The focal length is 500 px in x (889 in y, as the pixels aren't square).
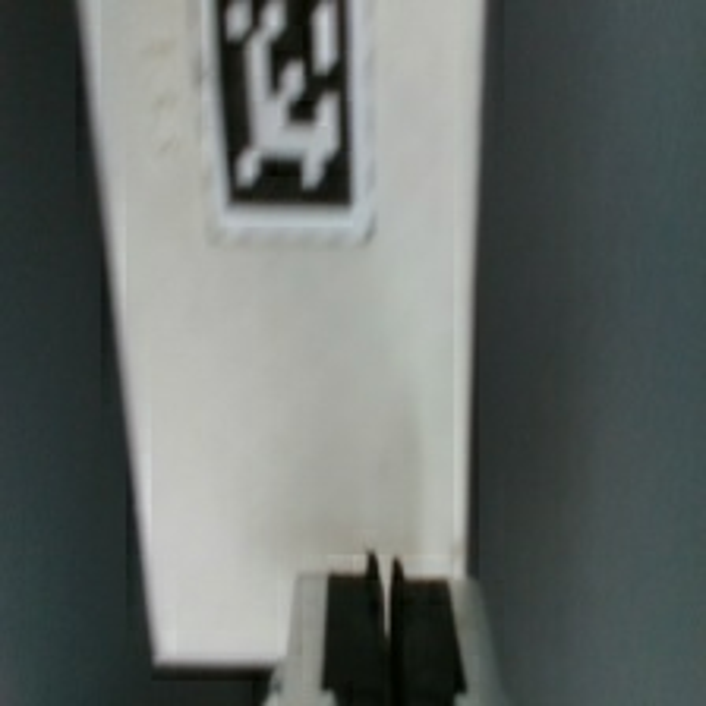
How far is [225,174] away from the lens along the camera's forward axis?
0.076m

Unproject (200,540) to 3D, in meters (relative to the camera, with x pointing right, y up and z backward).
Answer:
(-0.024, -0.016, -0.074)

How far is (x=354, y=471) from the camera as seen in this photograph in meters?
0.081

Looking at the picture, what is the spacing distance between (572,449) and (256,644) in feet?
0.267

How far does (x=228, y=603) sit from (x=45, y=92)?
7.5cm

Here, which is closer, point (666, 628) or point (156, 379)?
point (156, 379)

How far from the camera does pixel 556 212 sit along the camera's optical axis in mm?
110

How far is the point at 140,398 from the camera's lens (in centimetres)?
7.0

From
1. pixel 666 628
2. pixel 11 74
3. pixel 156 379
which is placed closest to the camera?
pixel 156 379

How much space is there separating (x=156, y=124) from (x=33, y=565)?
0.089m

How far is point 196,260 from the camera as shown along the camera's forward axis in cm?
7.9

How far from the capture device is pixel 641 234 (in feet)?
0.363

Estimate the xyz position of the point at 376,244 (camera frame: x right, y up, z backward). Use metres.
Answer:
(0.003, 0.009, -0.081)

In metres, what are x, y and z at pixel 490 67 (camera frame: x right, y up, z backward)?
(0.028, 0.033, -0.104)

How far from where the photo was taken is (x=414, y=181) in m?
0.079

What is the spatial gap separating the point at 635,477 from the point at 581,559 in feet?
0.057

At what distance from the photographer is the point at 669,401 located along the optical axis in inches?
4.66

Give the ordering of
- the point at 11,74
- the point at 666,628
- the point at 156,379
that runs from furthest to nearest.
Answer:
the point at 666,628, the point at 11,74, the point at 156,379

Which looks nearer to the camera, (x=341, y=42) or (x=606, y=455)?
(x=341, y=42)

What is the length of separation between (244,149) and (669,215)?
9.2 cm

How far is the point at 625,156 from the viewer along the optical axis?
0.108 meters

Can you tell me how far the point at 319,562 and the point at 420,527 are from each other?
1.5cm

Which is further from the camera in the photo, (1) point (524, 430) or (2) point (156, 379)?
(1) point (524, 430)
